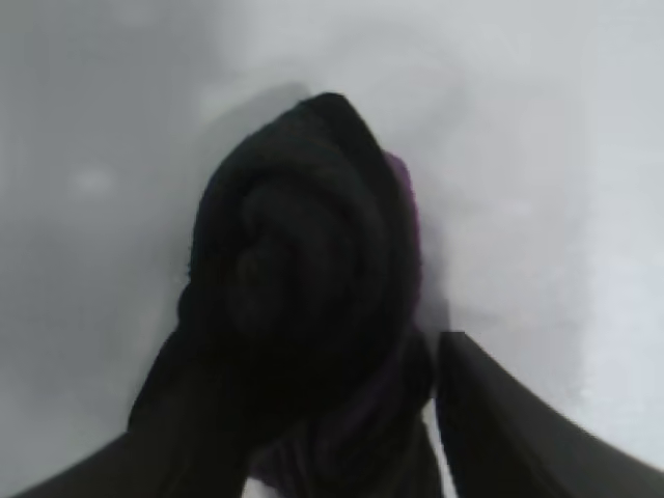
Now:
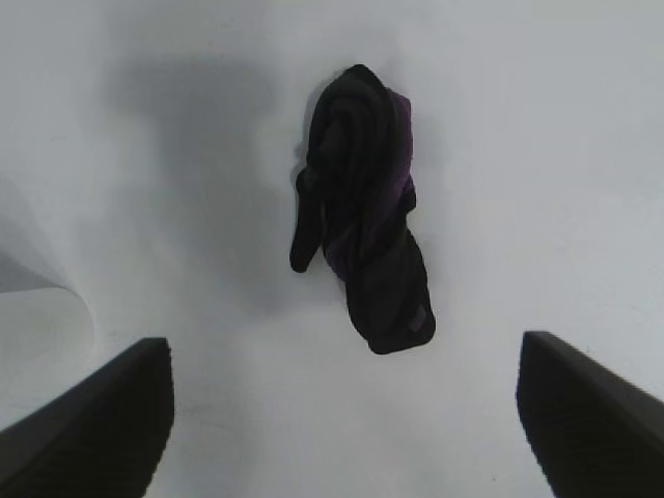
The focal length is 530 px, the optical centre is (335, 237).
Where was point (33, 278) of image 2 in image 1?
out of view
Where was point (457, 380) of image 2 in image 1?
out of view
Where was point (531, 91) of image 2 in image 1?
[611, 186]
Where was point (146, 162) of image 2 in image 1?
out of view
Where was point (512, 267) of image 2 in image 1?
out of view
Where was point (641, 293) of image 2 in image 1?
out of view
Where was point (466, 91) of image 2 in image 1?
[484, 175]
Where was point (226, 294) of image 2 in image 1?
out of view
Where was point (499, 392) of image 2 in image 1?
out of view
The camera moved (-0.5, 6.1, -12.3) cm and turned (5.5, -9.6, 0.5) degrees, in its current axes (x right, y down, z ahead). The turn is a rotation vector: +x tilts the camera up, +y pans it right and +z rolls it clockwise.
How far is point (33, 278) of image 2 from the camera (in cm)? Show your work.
Match in image 1: out of view, so can't triangulate
Depth ≈ 29.4 cm
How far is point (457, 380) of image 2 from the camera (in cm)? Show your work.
Match in image 1: out of view, so can't triangulate
Depth ≈ 23.6 cm
